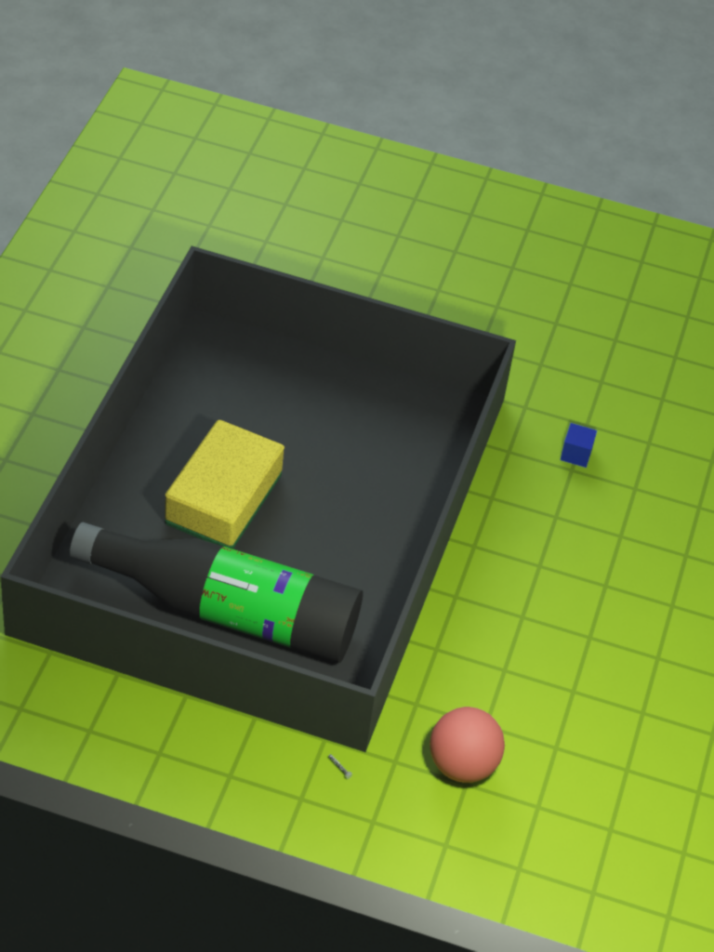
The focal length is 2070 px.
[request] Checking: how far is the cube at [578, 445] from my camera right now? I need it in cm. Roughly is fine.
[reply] 178 cm.
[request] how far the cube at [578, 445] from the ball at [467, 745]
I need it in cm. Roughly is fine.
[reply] 35 cm.
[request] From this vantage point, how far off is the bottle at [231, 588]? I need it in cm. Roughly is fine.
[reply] 160 cm.
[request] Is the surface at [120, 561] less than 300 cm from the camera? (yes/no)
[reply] Yes.
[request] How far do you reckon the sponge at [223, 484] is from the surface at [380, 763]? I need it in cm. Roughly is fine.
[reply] 27 cm.
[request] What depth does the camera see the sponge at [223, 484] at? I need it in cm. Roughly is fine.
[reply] 169 cm.
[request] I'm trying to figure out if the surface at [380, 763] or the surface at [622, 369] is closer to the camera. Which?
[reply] The surface at [380, 763].
